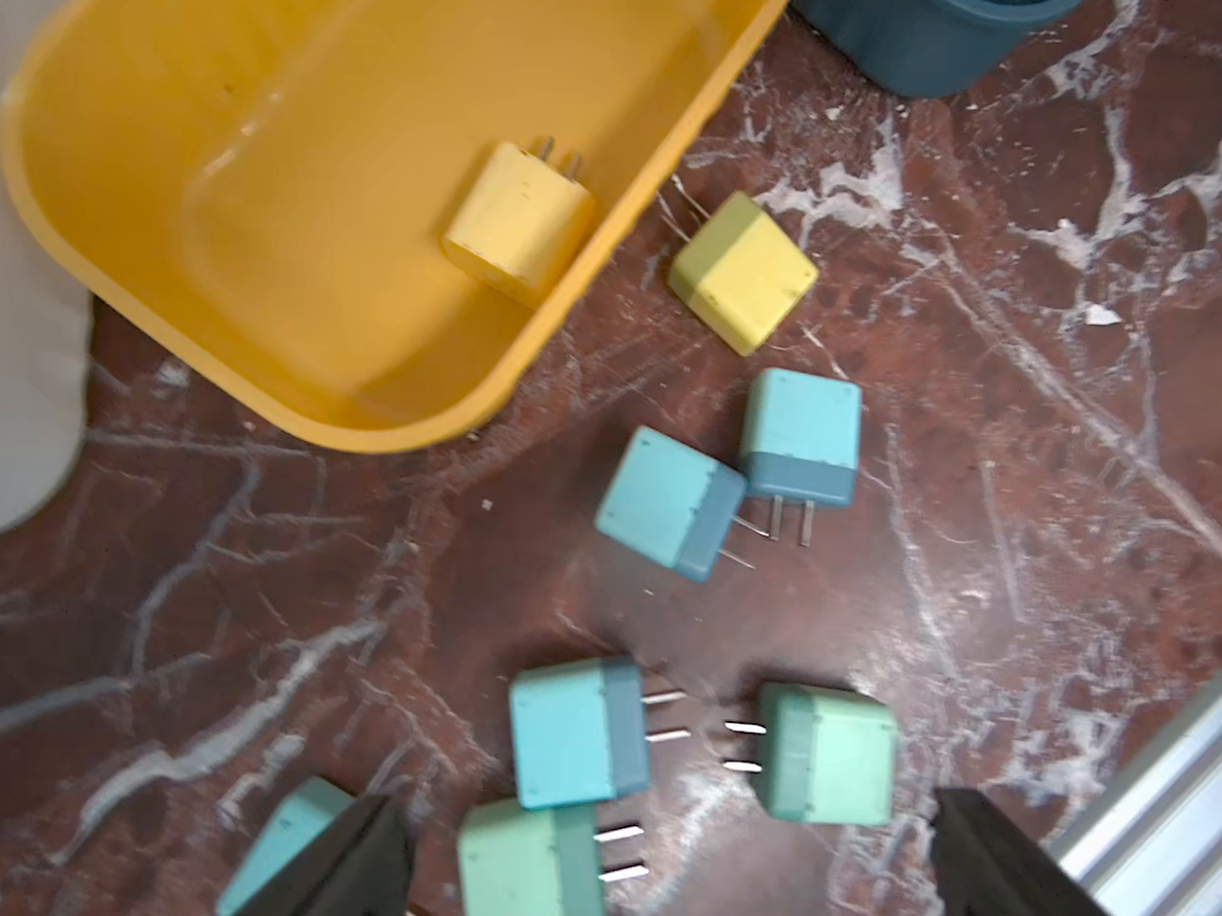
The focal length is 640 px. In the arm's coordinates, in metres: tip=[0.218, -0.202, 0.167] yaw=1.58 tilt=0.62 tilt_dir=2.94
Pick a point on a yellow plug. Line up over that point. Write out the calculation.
Yellow plug: pixel (521, 223)
Where the gripper would land: (613, 670)
Gap right in the image ≈ -0.035 m
Gap up in the image ≈ 0.149 m
Image right, in the arm's axes = (cos(yaw), sin(yaw)) = (cos(1.58), sin(1.58)) = (-0.009, 1.000)
Image up, in the arm's axes = (-sin(yaw), cos(yaw)) = (-1.000, -0.009)
Move = gap right × image right + gap up × image up = -0.035 × (-0.009, 1.000) + 0.149 × (-1.000, -0.009) = (-0.149, -0.036) m
New position = tip + move = (0.218, -0.202) + (-0.149, -0.036) = (0.069, -0.238) m
Length of the move = √((-0.149)² + (-0.036)²) = 0.153 m
Lined up before the move (within 0.02 m)? 0.153 ≥ 0.02, so no
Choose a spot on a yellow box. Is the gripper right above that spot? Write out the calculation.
Yellow box: pixel (744, 275)
Where the gripper would land: (613, 670)
Gap right in the image ≈ 0.049 m
Gap up in the image ≈ 0.138 m
Image right, in the arm's axes = (cos(yaw), sin(yaw)) = (cos(1.58), sin(1.58)) = (-0.009, 1.000)
Image up, in the arm's axes = (-sin(yaw), cos(yaw)) = (-1.000, -0.009)
Move = gap right × image right + gap up × image up = 0.049 × (-0.009, 1.000) + 0.138 × (-1.000, -0.009) = (-0.138, 0.048) m
New position = tip + move = (0.218, -0.202) + (-0.138, 0.048) = (0.080, -0.154) m
Length of the move = √((-0.138)² + 0.048²) = 0.146 m
Lined up (within 0.02 m)? 0.146 ≥ 0.02, so no
